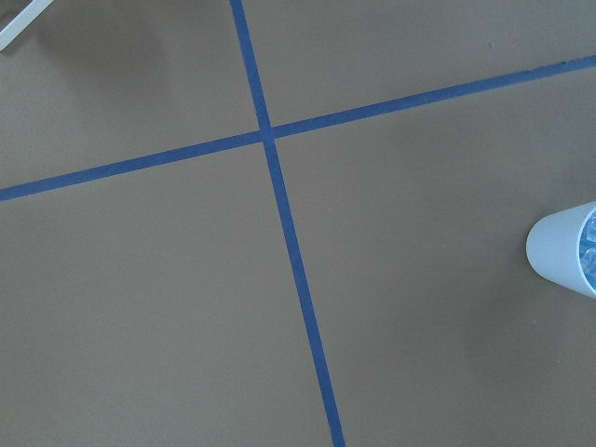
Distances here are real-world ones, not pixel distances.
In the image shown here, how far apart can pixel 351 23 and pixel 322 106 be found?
0.247 feet

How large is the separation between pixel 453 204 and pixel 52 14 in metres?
0.374

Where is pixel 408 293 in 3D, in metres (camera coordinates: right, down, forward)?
(0.093, 0.057, 0.367)

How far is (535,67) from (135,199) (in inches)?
14.15

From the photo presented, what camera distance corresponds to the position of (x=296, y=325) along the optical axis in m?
0.364

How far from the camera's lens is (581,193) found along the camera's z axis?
371 mm

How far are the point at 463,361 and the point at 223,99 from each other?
300 mm

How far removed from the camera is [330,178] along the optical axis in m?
0.366

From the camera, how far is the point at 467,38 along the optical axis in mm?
371

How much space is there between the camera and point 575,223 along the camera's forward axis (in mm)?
301

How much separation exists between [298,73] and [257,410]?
28.6 cm

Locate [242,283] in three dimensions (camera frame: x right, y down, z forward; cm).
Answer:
(-4.7, 4.8, 36.3)

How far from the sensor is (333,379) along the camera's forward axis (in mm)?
364

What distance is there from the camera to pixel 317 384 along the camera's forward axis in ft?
1.193

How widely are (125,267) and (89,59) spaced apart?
0.178 metres

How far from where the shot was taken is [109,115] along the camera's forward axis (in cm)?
36.3

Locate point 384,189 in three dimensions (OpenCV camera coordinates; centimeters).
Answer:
(7.3, -3.1, 36.7)

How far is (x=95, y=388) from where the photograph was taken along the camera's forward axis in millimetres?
360
